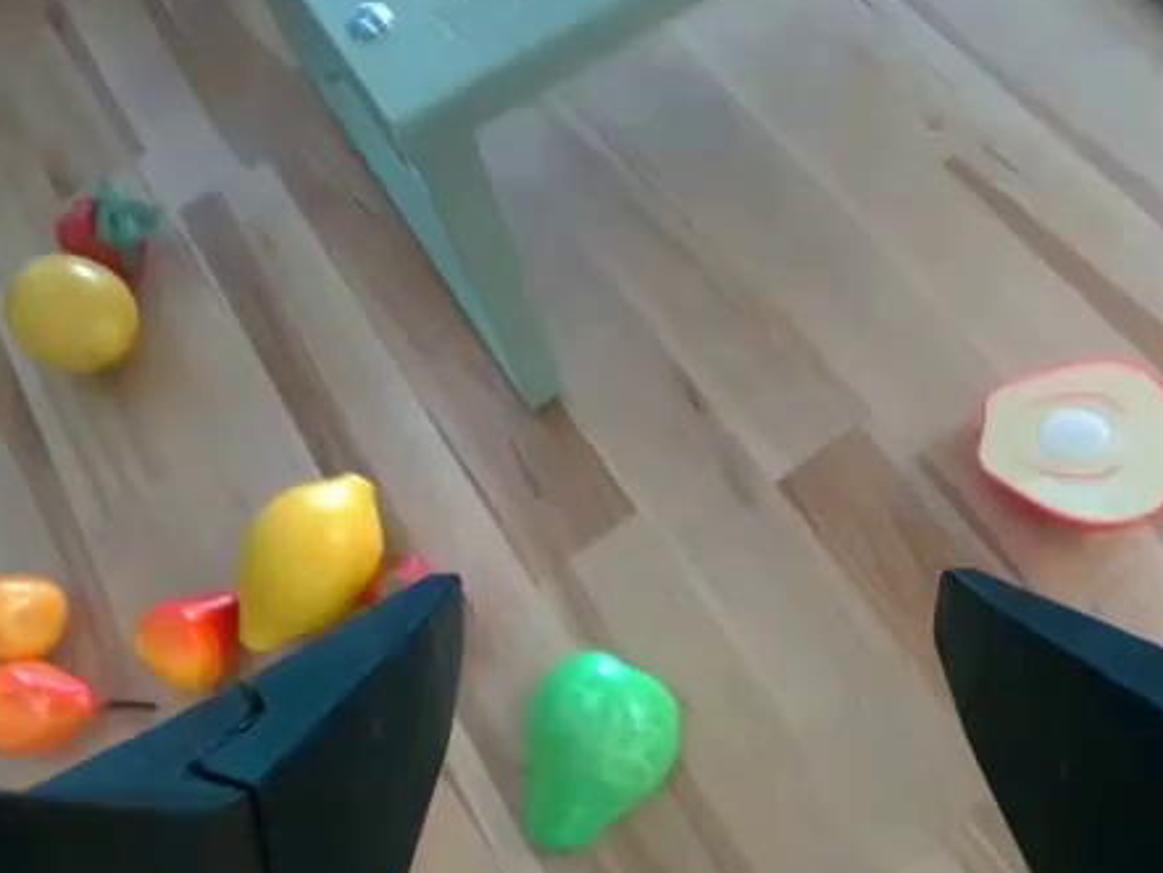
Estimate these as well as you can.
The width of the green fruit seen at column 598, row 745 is 4.8 cm.
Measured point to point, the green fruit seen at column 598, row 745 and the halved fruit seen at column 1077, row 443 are 17.3 cm apart.
